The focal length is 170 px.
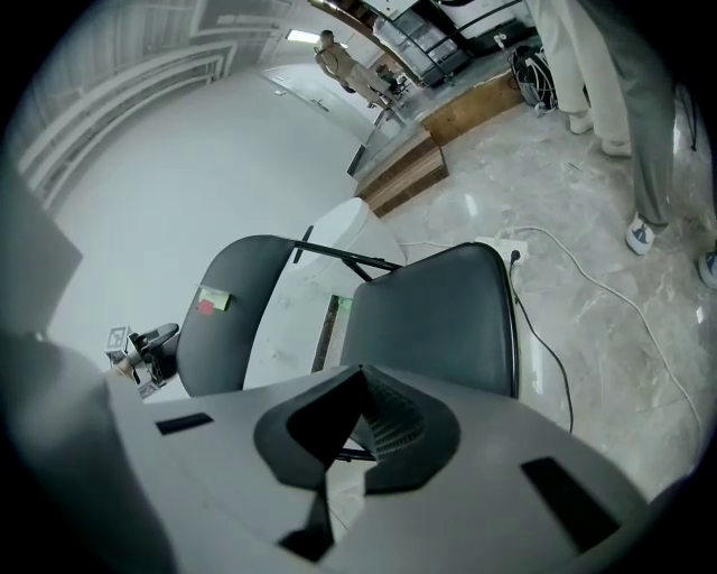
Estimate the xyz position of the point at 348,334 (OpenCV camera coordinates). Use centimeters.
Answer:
(-3.0, 14.1, 45.1)

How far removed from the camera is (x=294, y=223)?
1301mm

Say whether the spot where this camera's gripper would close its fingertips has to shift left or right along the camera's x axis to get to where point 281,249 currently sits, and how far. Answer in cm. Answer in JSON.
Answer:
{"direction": "left", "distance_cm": 18.5}

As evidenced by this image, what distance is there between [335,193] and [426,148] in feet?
3.175

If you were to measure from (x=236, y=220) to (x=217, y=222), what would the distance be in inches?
5.34

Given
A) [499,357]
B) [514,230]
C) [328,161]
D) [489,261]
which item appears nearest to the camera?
[499,357]

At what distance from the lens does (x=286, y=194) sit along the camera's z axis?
1.299 meters

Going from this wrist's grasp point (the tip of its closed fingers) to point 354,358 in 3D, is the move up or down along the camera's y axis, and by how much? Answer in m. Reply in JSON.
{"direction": "down", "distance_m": 0.129}

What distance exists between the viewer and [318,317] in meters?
1.273

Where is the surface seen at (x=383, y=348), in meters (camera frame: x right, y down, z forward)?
(0.049, 0.133, 0.331)

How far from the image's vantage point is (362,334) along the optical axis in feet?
1.324

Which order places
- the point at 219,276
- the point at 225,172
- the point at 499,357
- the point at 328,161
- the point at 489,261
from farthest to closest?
the point at 328,161 → the point at 225,172 → the point at 219,276 → the point at 489,261 → the point at 499,357

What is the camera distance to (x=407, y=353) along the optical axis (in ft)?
0.921

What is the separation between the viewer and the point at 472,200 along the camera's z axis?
2.516 ft

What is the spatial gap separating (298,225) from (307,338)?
2.948 feet

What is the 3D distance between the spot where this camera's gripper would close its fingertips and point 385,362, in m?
0.235

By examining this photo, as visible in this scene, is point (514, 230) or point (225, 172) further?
point (225, 172)

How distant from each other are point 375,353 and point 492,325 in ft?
0.752

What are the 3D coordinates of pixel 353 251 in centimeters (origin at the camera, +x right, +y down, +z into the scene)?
(-2.8, -14.0, 74.2)

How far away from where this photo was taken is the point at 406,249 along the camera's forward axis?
1.040 meters

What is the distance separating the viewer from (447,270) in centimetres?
27.8

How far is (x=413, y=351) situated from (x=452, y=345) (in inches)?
2.74

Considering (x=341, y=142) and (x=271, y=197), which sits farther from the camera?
(x=341, y=142)

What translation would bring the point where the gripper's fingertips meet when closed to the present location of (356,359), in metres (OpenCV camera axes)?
(0.000, 0.128, 0.275)

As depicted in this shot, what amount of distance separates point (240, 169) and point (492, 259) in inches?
67.16

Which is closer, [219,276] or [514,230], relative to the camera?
[219,276]

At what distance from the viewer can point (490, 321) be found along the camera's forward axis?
0.190 m
